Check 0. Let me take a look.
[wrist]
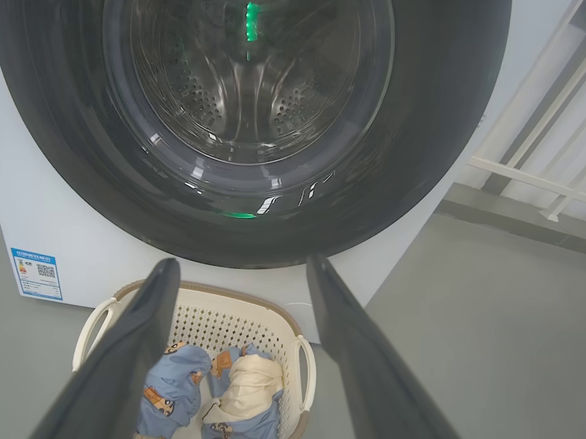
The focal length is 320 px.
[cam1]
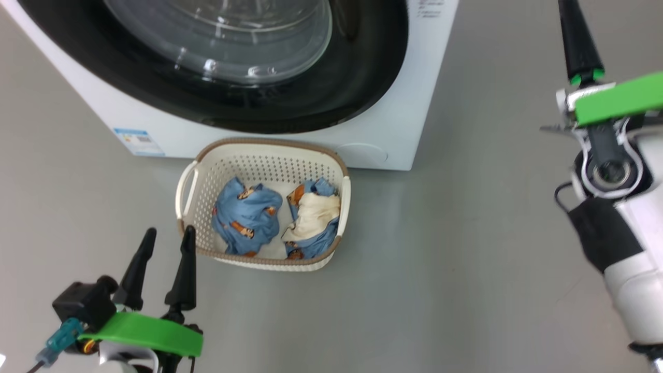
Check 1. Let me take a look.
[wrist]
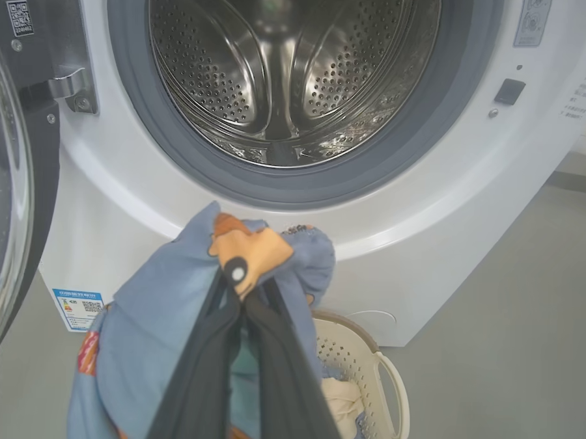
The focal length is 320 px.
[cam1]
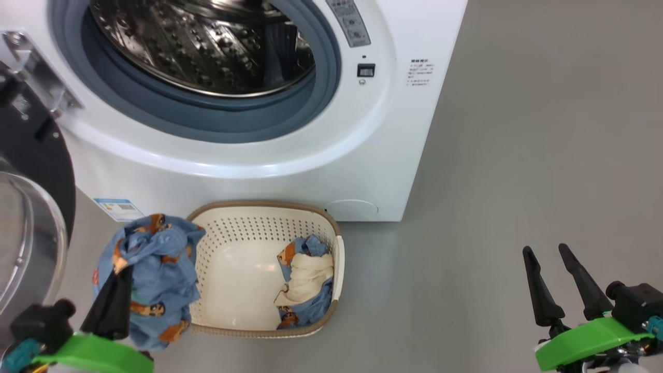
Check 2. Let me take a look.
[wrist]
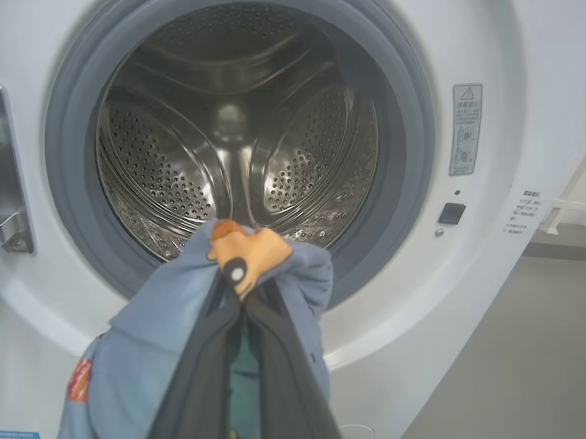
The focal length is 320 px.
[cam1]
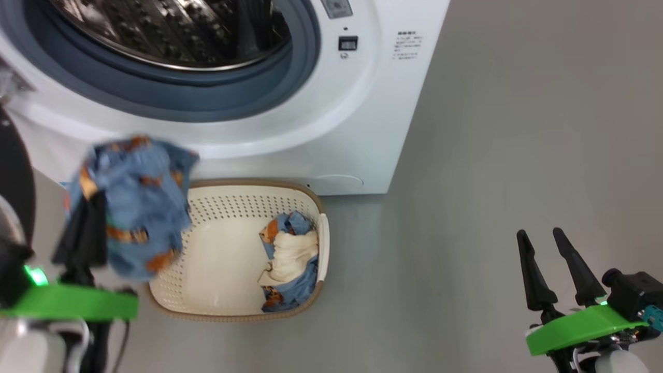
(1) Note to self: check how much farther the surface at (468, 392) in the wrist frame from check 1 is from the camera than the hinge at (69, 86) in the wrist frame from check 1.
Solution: The surface at (468, 392) in the wrist frame from check 1 is more remote from the camera than the hinge at (69, 86) in the wrist frame from check 1 by 34.8 cm.
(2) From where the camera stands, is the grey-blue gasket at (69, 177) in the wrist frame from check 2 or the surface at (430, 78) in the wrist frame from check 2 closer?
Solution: Comparing the grey-blue gasket at (69, 177) in the wrist frame from check 2 and the surface at (430, 78) in the wrist frame from check 2, the smaller distance from the camera belongs to the grey-blue gasket at (69, 177) in the wrist frame from check 2.
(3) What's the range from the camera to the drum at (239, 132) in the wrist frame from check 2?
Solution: The distance between the lens and the drum at (239, 132) in the wrist frame from check 2 is 53.1 cm.
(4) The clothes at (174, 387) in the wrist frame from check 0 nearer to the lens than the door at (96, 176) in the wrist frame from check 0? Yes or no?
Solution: no
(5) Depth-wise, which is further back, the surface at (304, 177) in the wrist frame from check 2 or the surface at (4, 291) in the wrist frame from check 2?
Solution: For the surface at (304, 177) in the wrist frame from check 2 versus the surface at (4, 291) in the wrist frame from check 2, the deeper object is the surface at (304, 177) in the wrist frame from check 2.
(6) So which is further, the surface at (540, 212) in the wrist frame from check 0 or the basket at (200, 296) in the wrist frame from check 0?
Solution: Looking at the surface at (540, 212) in the wrist frame from check 0 and the basket at (200, 296) in the wrist frame from check 0, the one further back is the surface at (540, 212) in the wrist frame from check 0.
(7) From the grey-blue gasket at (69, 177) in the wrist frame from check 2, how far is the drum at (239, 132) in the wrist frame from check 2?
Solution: Measured point to point, the grey-blue gasket at (69, 177) in the wrist frame from check 2 and the drum at (239, 132) in the wrist frame from check 2 are 34.0 cm apart.
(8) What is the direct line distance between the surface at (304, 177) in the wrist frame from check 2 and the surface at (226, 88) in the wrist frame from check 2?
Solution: As the crow flies, the surface at (304, 177) in the wrist frame from check 2 to the surface at (226, 88) in the wrist frame from check 2 is 21.5 cm.
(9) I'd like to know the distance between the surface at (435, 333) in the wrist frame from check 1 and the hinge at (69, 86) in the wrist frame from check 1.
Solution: Taking depth into account, the surface at (435, 333) in the wrist frame from check 1 and the hinge at (69, 86) in the wrist frame from check 1 are 68.6 cm apart.
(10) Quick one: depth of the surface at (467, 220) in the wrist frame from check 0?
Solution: The surface at (467, 220) in the wrist frame from check 0 has a depth from the camera of 135.6 cm.
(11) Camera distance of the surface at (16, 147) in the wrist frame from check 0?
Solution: From where the picture was taken, the surface at (16, 147) in the wrist frame from check 0 is about 33.4 cm away.
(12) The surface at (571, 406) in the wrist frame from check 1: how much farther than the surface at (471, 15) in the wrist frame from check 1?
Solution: The surface at (571, 406) in the wrist frame from check 1 sits deeper in the scene than the surface at (471, 15) in the wrist frame from check 1, by 33.1 cm.
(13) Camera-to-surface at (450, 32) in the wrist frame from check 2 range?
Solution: The estimated depth of the surface at (450, 32) in the wrist frame from check 2 from the camera is 23.7 cm.
